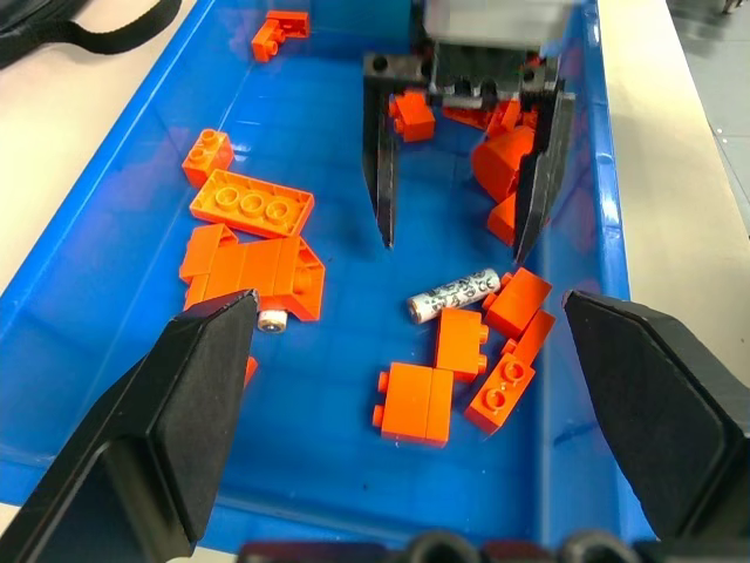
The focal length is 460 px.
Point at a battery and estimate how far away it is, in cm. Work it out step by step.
Pixel: (472, 287)
Endpoints: (409, 312), (498, 277)
Apparent span = √((498 - 409)² + (312 - 277)²) = 96 px
Physical span ≈ 4.6 cm
Depth = focal length · physical span / apparent span = 460 · 4.6 / 96 = 22.0 cm
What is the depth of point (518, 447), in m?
0.191
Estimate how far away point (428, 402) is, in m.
0.189
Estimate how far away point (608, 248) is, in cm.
18.0
